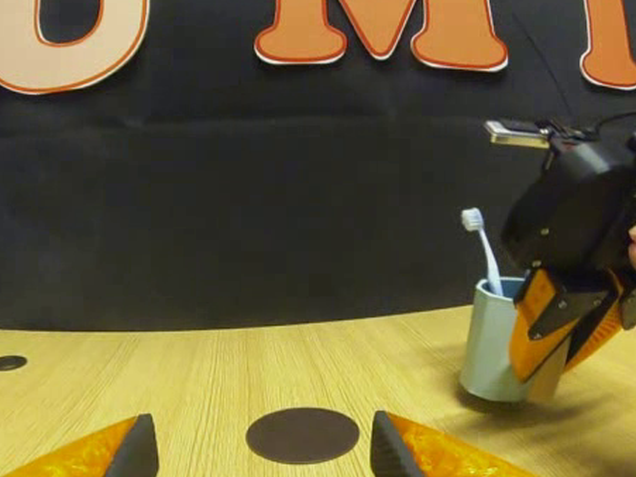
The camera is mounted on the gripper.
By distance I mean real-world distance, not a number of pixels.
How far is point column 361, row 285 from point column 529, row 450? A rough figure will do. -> Roughly 39 centimetres.
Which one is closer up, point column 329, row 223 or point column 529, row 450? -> Point column 529, row 450.
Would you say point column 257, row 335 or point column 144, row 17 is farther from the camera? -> Point column 257, row 335.
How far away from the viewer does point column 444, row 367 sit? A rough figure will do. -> Roughly 51 centimetres.
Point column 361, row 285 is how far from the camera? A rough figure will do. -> Roughly 67 centimetres.
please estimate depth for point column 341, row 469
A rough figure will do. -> Roughly 32 centimetres.
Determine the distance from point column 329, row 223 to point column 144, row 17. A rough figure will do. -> Roughly 42 centimetres.
